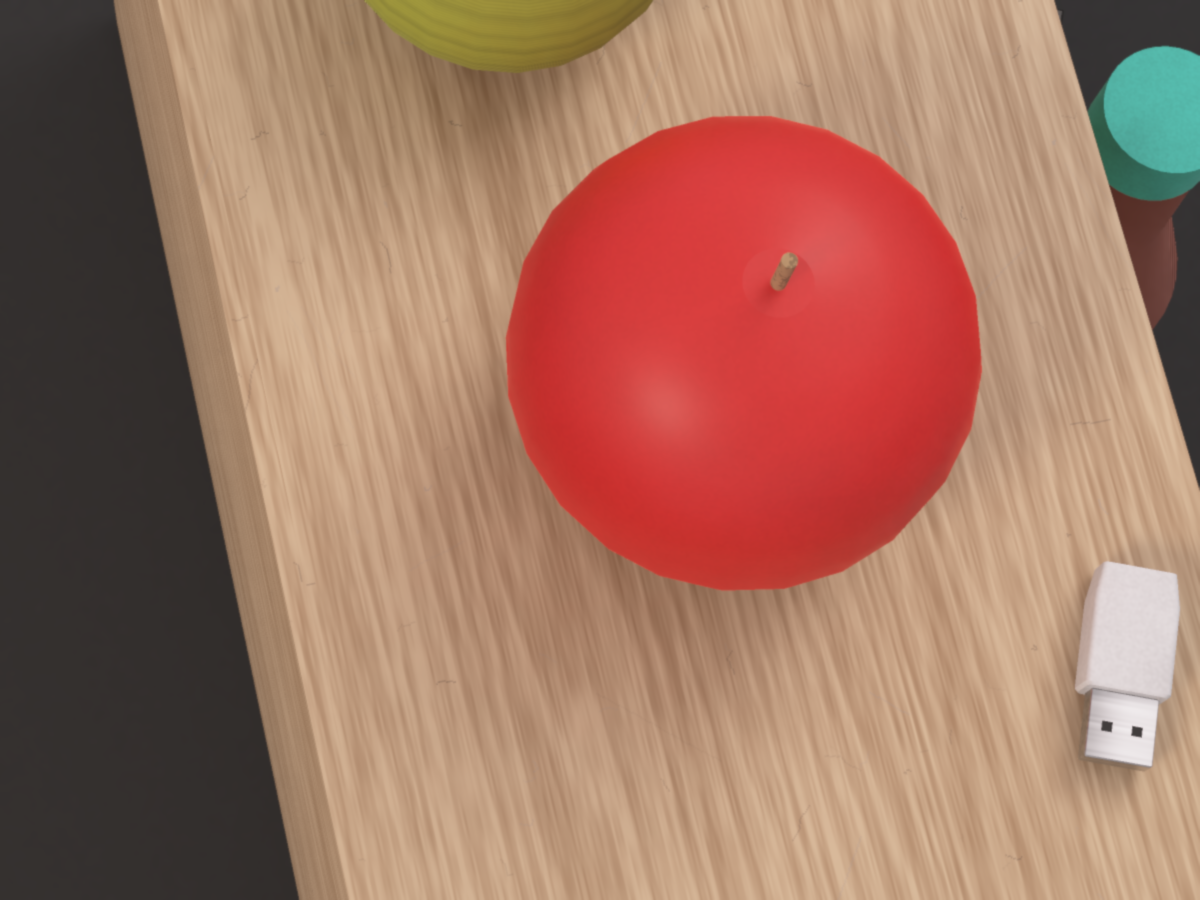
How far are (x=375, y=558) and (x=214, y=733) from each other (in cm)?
32.5

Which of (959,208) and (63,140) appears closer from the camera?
(959,208)

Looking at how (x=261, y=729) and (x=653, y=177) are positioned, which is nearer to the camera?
(x=653, y=177)

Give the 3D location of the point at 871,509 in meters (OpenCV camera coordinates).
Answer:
(0.042, 0.009, 0.441)

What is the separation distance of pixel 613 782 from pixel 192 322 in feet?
0.842

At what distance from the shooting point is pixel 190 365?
80.0cm

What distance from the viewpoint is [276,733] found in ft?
2.253

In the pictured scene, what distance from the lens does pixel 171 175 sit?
630 millimetres

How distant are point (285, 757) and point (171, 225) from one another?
143mm

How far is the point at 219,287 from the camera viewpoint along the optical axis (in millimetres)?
494

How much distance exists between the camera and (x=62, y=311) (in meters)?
0.824

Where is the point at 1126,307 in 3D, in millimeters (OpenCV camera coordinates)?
(95, -26, 511)

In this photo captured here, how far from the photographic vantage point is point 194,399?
32.34 inches

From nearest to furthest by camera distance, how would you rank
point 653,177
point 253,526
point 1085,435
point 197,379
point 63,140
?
point 653,177 < point 1085,435 < point 253,526 < point 197,379 < point 63,140

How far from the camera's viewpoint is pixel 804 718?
484mm

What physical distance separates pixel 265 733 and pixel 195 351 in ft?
0.414

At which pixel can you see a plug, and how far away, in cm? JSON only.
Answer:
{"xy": [1126, 662], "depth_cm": 48.3}

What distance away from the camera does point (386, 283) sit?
1.633 feet
